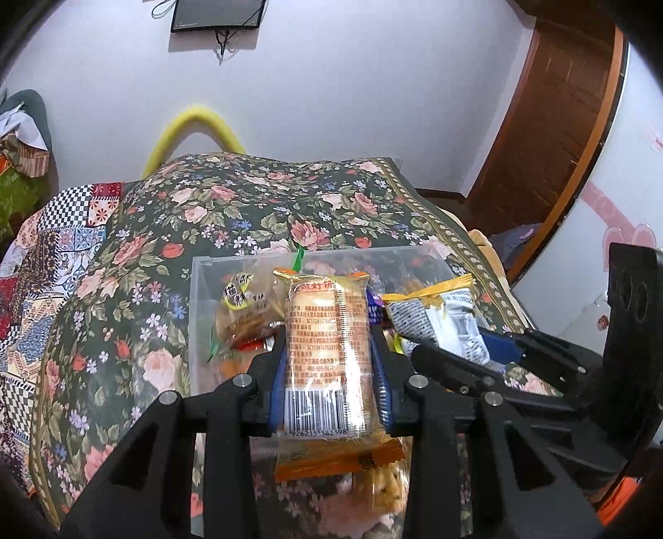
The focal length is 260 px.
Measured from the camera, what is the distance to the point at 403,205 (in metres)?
0.492

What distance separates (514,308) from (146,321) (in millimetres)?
500

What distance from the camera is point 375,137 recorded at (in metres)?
1.405

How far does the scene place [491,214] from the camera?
5.849ft

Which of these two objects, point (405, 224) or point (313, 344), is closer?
point (313, 344)

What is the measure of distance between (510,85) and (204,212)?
2296 mm

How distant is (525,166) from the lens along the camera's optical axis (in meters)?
1.388

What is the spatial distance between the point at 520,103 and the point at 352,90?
138.8 centimetres

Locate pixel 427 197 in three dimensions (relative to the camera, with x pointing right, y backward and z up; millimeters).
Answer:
(782, -1939, 580)

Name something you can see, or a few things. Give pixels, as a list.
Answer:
- brown door (560,112)
- clear plastic bin (194,315)

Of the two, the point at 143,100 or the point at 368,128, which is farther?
the point at 368,128

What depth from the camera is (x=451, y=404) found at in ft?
0.215

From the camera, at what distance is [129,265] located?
9.28 inches

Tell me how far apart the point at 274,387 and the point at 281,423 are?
0.51 inches

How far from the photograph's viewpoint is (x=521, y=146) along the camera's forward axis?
1.366 metres

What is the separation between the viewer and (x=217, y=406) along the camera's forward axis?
6.3cm

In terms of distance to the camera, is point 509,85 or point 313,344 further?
point 509,85

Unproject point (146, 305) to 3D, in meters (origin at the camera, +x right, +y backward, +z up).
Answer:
(-0.194, -0.211, -0.039)
